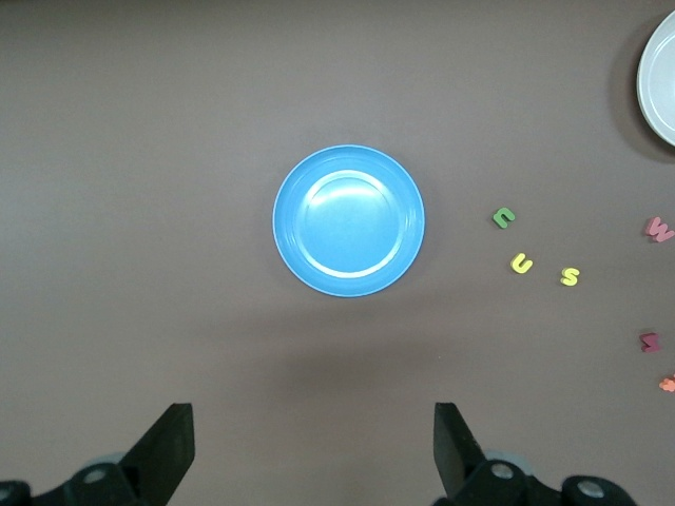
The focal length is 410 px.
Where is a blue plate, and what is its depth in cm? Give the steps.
Position in the image: (348, 220)
Opposite edges: (273, 221), (424, 221)
Apparent size = 424 - 273 = 151 px
Physical size ≈ 19.7 cm
Distance from the camera = focal length * physical size / apparent size = 410 * 19.7 / 151 = 53.5 cm
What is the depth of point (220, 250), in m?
0.56
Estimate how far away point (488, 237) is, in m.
0.56
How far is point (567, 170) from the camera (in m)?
0.55
